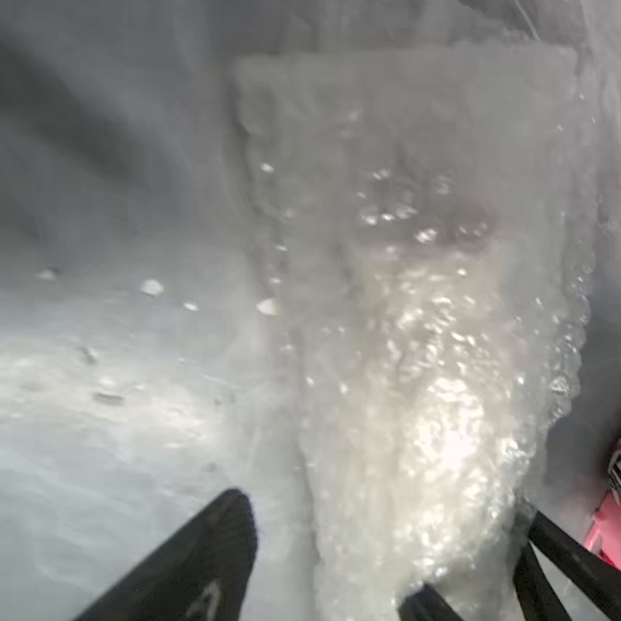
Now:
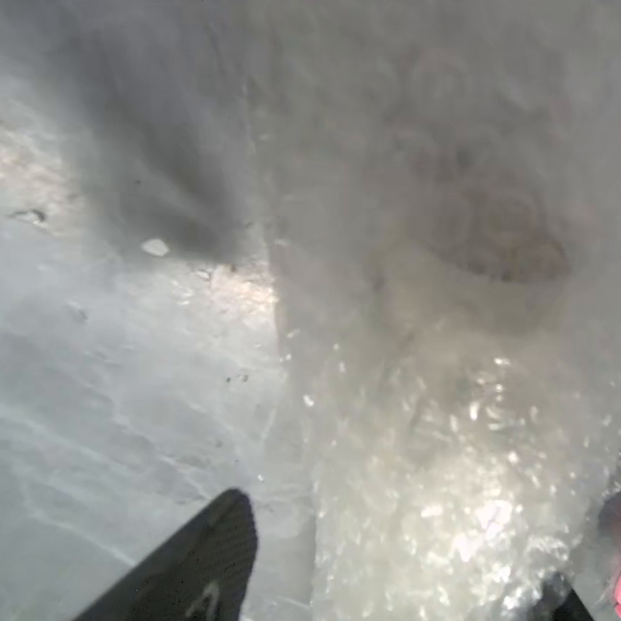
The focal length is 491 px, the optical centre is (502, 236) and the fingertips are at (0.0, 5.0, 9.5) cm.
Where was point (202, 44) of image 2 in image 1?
[184, 117]
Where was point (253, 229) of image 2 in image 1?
[234, 261]
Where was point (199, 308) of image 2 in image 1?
[190, 338]
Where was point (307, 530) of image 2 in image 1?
[298, 546]
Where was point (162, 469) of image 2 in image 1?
[161, 503]
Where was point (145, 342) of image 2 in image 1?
[145, 375]
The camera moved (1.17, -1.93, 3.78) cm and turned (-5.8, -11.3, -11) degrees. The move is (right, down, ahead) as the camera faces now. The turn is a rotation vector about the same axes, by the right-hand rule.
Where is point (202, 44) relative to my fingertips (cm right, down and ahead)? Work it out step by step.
In image 1: (184, 117)
Lens distortion: small
Without the rotation = (184, 117) rotated by (5.8, 11.3, 11) degrees = (329, 30)
Parallax in x = 329 − 202 = 127 px
Pixels from centre = 329 − 502 = -173 px
Depth = (focal length × move right − pixels from centre × move ahead) / parallax = (491 × 1.17 − (-173) × 3.78) / 127 = (574.47 − (-653.94)) / 127 = 1228.41 / 127 = 9.7 cm
Right of the camera ≈ -5.9 cm
Down from the camera ≈ -3.6 cm
Offset = (right, down, depth) − fingertips = (-5.9, -3.6, 9.7) − (0.0, 5.0, 9.5) = (-5.9, -8.6, 0.2) cm
Between the fingers? no
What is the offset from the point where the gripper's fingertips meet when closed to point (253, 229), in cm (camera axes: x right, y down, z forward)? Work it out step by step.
In image 1: (234, 261)
Lens distortion: small
Without the rotation = (234, 261) rotated by (5.8, 11.3, 11) degrees = (352, 173)
Parallax in x = 352 − 253 = 99 px
Pixels from centre = 352 − 502 = -150 px
Depth = (focal length × move right − pixels from centre × move ahead) / parallax = (491 × 1.17 − (-150) × 3.78) / 99 = (574.47 − (-567)) / 99 = 1141.47 / 99 = 11.5 cm
Right of the camera = (x − centre x) × depth / focal length = (253 − 502) × 11.5 / 491 = -5.8 cm
Down from the camera = (y − centre y) × depth / focal length = (229 − 236) × 11.5 / 491 = -0.2 cm
Offset = (right, down, depth) − fingertips = (-5.8, -0.2, 11.5) − (0.0, 5.0, 9.5) = (-5.8, -5.2, 2.0) cm
Between the fingers? no
